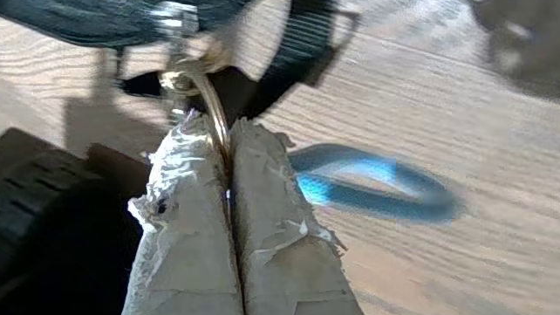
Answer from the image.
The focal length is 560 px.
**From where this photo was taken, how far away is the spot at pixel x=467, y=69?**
28.7 centimetres from the camera.

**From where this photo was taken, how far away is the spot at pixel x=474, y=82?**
28.9 centimetres from the camera.

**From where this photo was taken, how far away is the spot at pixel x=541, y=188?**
30.0 centimetres from the camera.

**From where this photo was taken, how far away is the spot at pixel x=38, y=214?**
36.4 centimetres from the camera.

